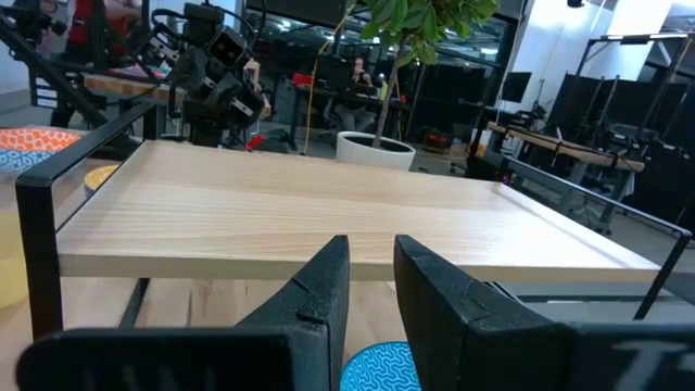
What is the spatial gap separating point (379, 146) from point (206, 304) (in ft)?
1.27

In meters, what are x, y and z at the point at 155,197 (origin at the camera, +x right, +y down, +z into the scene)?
(-0.110, 0.001, 0.205)

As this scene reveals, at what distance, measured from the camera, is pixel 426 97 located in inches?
116.26

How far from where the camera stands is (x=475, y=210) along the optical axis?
30.7 cm

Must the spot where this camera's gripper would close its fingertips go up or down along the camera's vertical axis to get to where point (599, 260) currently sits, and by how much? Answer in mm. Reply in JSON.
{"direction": "down", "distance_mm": 29}

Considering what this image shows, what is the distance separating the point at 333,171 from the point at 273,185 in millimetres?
81

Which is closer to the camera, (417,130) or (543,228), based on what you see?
(543,228)

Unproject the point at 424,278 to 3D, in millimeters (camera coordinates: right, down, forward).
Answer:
(17, 19, 79)

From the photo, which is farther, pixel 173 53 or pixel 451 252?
pixel 173 53

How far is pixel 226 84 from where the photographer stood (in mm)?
522

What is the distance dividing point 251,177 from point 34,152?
16.49 inches

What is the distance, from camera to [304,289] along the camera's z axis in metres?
0.07

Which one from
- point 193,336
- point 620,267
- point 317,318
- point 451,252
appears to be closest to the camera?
point 193,336

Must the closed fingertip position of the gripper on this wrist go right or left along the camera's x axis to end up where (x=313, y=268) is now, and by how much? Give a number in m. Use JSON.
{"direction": "left", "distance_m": 0.018}

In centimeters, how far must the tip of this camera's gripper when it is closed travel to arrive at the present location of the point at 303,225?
10.9

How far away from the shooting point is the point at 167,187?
22.2 cm

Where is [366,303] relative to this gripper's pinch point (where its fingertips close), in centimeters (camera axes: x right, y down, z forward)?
(1.2, 10.1, 28.3)

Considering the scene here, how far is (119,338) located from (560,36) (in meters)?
3.73

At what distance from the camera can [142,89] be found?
1623mm

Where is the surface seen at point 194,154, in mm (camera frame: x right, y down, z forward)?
(-125, -34, 293)

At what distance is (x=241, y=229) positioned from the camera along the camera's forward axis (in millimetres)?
192

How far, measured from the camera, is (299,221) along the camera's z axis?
215 millimetres

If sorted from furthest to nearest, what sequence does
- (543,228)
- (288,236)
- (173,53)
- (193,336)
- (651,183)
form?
(651,183), (173,53), (543,228), (288,236), (193,336)

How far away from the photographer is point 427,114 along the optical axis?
2.98 metres

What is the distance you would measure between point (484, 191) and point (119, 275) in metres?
0.33

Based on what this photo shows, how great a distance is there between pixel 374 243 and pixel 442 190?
15.7cm
